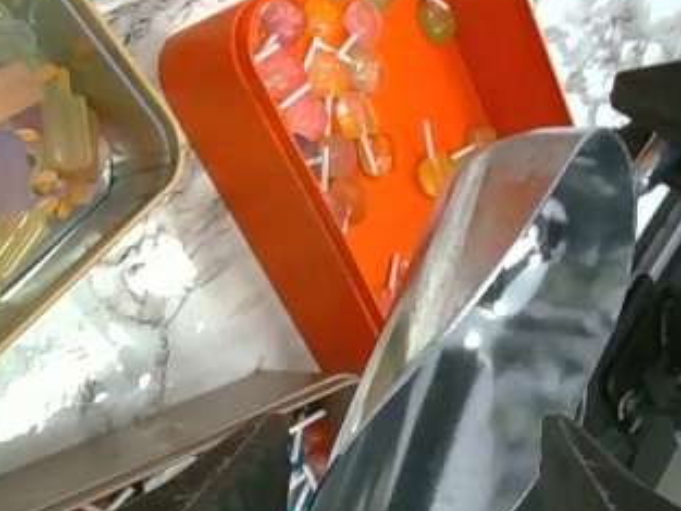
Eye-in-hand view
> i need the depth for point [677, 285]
I'd estimate 63.2 cm.
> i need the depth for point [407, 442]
I'd estimate 15.3 cm.
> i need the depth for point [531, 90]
I'd estimate 46.7 cm.
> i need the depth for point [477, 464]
I'd estimate 16.6 cm.
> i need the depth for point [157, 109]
I'd estimate 30.3 cm.
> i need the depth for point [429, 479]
I'd estimate 15.8 cm.
